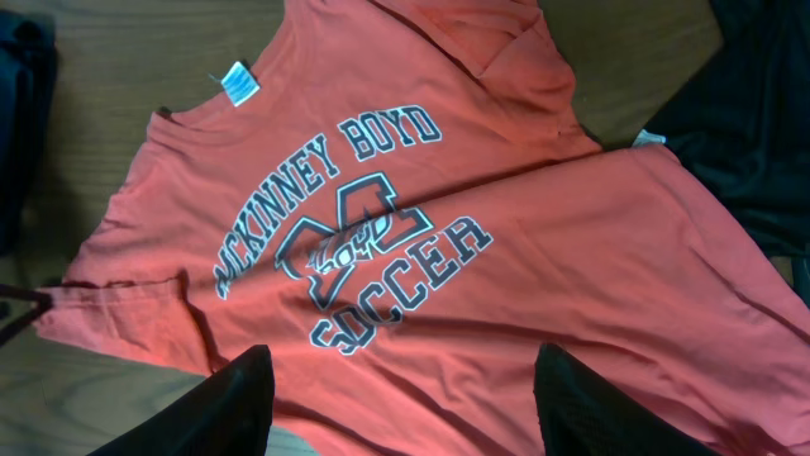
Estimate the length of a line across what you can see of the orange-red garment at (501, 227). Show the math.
Real span ≈ 64.4 cm
Edge pixels: (99, 227), (739, 227)
Apparent span = 739 − 99 = 640 px
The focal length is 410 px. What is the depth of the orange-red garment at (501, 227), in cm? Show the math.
Distance from the camera = focal length × real span / apparent span = 410 × 64.4 / 640 = 41.3 cm
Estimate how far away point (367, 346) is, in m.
0.409
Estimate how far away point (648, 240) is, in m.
0.376
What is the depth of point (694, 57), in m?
0.373
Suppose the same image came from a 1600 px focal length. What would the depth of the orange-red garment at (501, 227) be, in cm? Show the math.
Distance from the camera = focal length × real span / apparent span = 1600 × 64.4 / 640 = 161.0 cm
